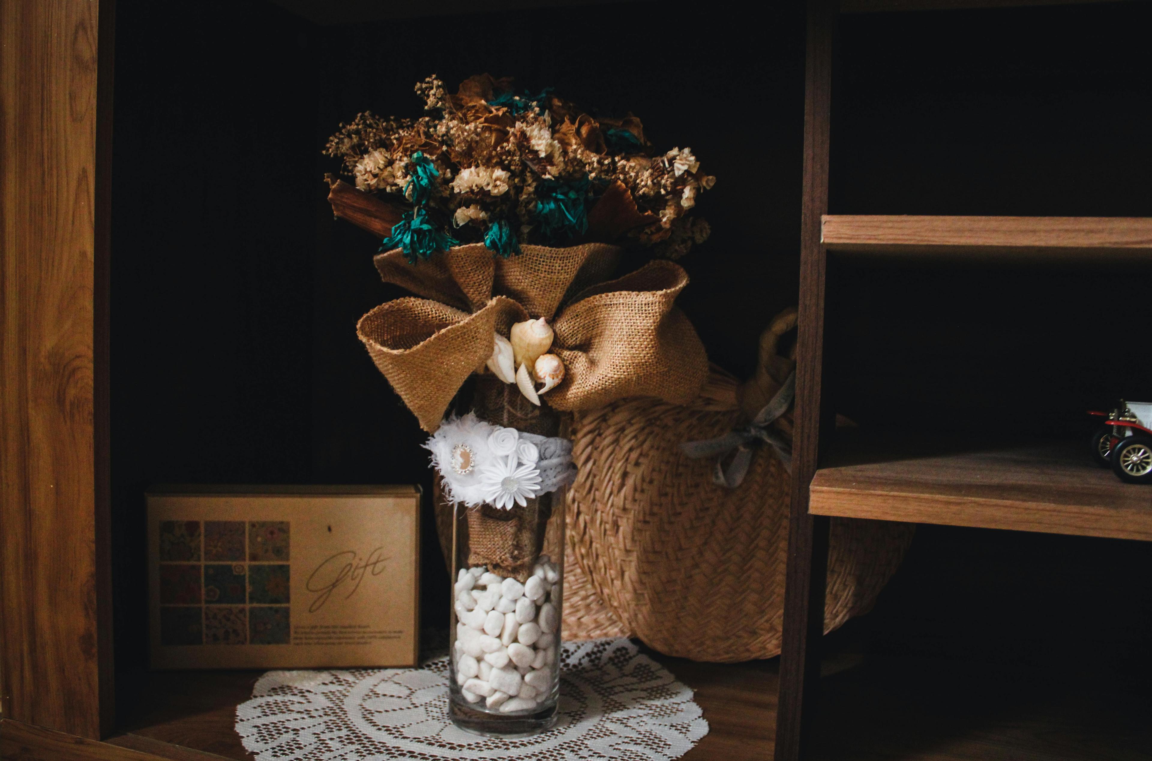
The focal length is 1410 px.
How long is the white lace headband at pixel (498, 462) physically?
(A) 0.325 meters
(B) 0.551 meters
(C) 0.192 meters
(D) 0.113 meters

D

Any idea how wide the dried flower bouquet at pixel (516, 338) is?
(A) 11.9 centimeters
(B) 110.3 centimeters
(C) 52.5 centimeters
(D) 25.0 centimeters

D

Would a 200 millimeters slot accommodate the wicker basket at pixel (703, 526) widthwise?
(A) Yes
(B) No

B

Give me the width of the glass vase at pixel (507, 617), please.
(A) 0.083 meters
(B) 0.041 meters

A

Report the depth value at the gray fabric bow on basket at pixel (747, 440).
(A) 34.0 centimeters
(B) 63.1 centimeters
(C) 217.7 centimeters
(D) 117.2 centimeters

D

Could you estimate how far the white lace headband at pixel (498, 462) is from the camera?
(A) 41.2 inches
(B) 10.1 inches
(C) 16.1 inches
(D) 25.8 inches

A

